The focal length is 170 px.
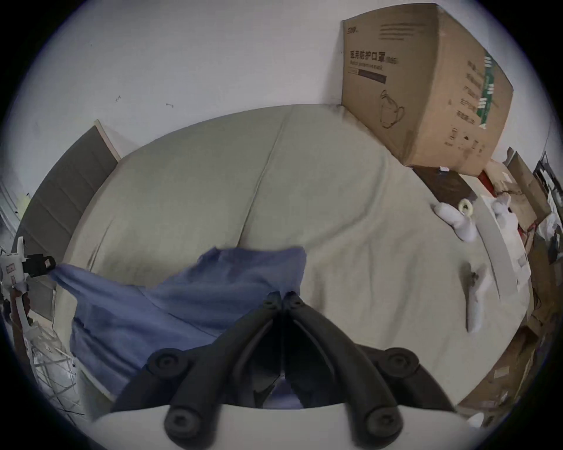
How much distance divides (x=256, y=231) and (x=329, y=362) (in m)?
0.252

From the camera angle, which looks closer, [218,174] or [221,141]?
[218,174]

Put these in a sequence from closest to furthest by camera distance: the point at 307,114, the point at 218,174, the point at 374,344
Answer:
the point at 374,344 < the point at 218,174 < the point at 307,114

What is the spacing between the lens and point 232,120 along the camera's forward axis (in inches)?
25.35

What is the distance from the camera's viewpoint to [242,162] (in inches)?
16.33

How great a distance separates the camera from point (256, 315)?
77mm

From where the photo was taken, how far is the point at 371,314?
0.191 m

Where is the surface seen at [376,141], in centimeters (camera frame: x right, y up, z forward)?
(31.0, 27.5, 44.5)

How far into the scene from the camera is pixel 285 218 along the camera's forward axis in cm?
29.7

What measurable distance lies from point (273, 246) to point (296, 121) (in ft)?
1.729

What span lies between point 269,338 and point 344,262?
7.73 inches

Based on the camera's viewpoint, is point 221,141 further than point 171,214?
Yes

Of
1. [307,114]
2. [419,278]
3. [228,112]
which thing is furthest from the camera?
[228,112]

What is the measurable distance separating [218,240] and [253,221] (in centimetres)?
7.2

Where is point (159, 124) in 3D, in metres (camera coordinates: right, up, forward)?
(-0.725, 0.601, 0.693)

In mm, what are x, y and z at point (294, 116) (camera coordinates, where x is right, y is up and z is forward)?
(54, 451, 594)

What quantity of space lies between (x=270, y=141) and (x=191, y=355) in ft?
1.725

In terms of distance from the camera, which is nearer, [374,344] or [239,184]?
[374,344]

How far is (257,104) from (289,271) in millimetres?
859

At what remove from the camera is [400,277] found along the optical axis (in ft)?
0.699

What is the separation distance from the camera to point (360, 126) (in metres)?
0.521

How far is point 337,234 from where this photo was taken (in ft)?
0.879

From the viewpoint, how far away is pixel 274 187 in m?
0.346
